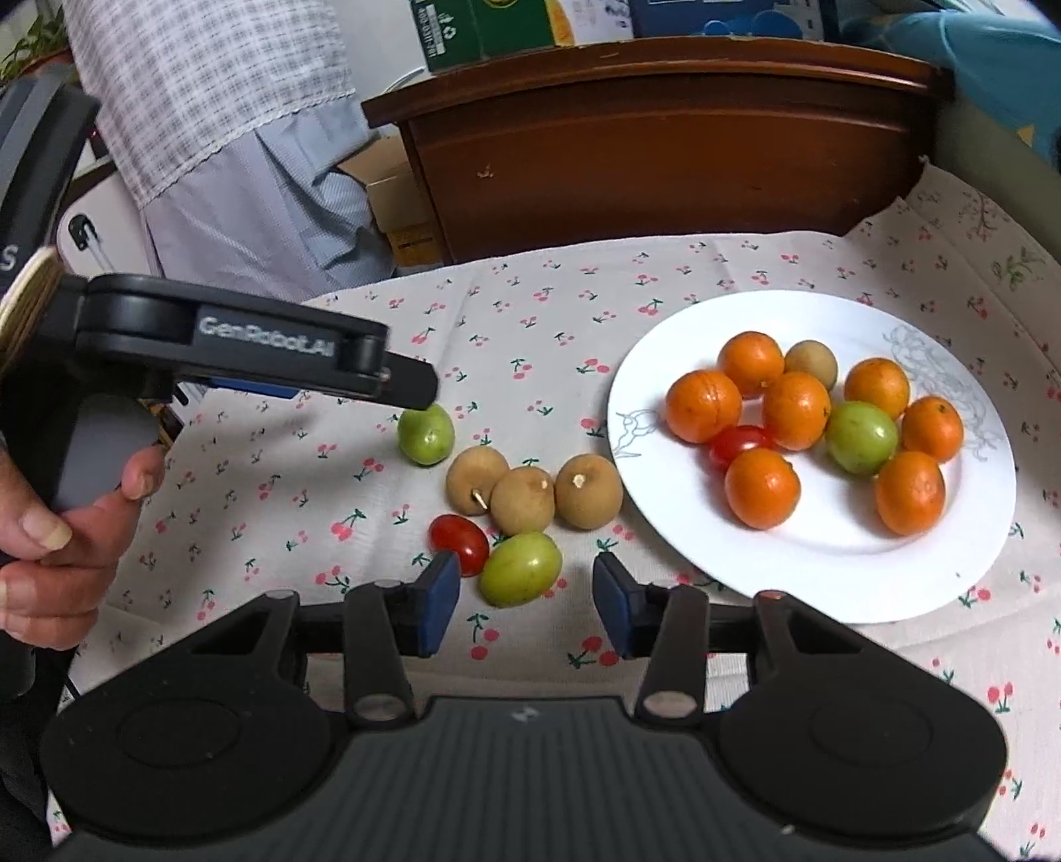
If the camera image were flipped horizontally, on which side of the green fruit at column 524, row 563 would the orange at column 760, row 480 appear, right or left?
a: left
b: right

a

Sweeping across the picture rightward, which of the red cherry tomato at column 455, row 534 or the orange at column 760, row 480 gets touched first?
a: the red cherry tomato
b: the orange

a

